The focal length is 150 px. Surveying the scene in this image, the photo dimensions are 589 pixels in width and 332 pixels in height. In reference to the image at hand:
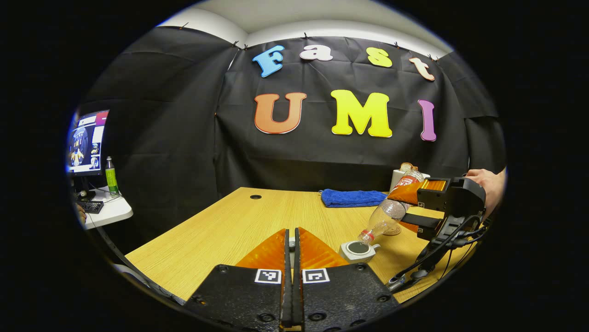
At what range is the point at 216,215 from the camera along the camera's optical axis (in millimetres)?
427

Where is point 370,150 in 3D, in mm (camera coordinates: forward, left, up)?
(686, -404, 110)

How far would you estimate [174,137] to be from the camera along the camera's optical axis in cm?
58.2

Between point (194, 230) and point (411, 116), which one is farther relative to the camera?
point (411, 116)

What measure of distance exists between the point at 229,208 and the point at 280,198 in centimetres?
23.8

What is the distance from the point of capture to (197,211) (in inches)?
28.35

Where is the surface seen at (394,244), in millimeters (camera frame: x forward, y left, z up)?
(266, -264, -222)

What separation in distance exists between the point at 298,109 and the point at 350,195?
0.57 metres

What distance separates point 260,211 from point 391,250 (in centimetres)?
44.0

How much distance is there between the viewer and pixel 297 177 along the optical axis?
780 millimetres

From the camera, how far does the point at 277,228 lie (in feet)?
1.29

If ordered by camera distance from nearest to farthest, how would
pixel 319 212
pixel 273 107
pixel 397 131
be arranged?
pixel 319 212, pixel 397 131, pixel 273 107

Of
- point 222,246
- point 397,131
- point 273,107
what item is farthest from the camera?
point 273,107

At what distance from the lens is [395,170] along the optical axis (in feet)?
2.02

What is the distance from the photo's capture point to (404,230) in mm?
320

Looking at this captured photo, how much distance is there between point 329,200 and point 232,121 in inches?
29.07

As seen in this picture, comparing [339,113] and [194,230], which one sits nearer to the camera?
[194,230]

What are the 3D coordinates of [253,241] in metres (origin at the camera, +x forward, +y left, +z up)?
(0.311, 0.095, -0.202)

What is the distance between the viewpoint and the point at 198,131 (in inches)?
27.92

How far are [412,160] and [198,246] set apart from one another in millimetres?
1020

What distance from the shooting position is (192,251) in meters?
0.22

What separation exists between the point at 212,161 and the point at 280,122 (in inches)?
19.25

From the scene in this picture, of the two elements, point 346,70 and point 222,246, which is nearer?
point 222,246
